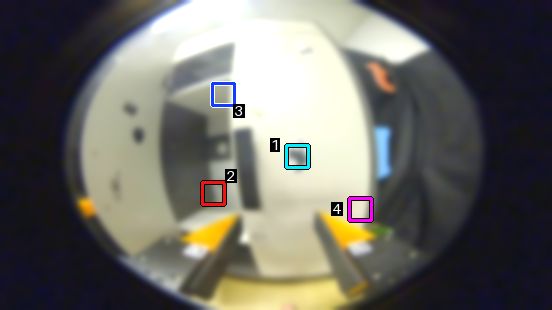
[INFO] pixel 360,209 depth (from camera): 21 centimetres.
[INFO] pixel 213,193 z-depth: 55 centimetres.
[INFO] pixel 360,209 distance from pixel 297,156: 17 centimetres.
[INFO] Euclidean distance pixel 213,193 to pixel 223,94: 46 centimetres.
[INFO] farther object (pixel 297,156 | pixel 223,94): Pixel 223,94.
